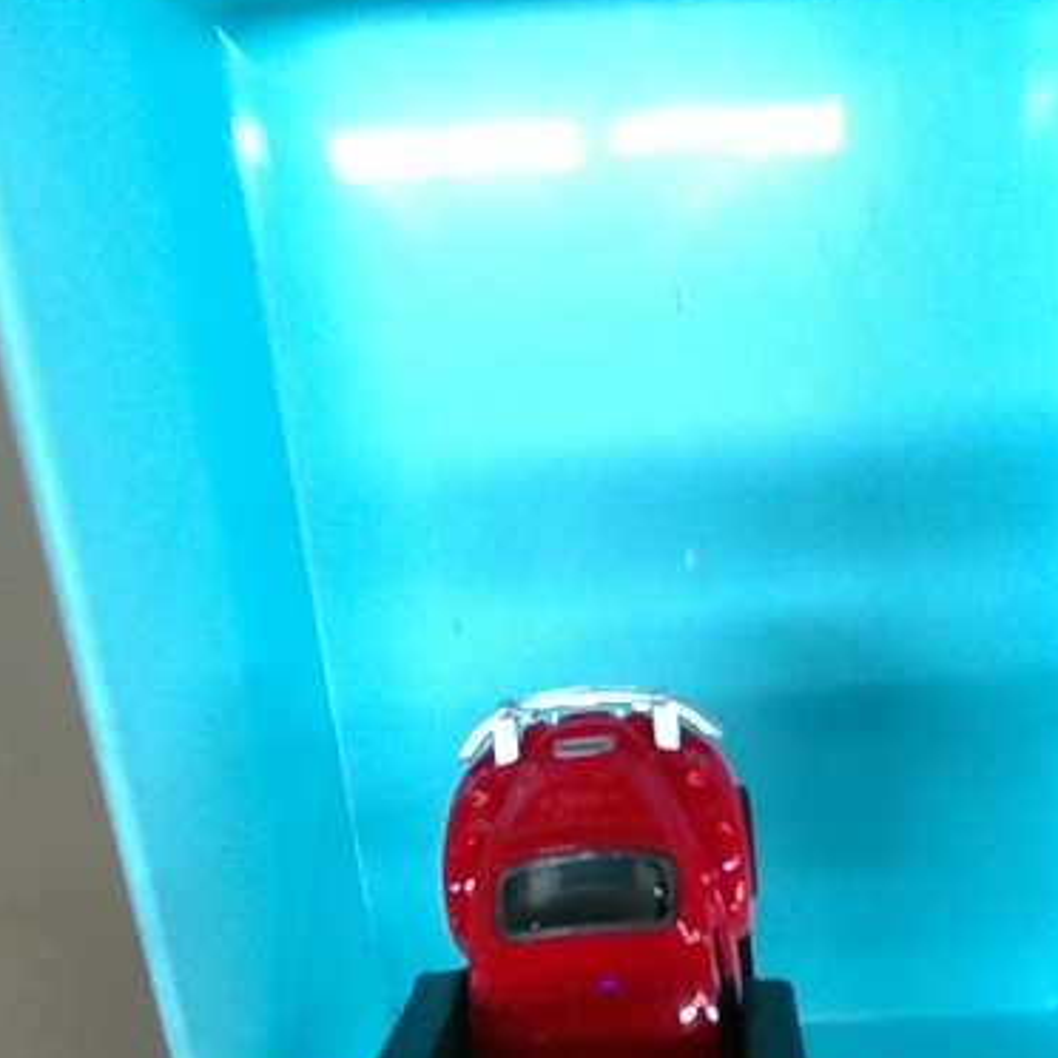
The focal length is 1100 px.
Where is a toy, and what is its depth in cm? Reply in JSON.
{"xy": [598, 851], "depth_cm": 14.9}
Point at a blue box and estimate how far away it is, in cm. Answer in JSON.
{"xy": [837, 354], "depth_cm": 28.9}
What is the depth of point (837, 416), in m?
0.29
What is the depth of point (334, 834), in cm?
31.7
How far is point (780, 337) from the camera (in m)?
0.29
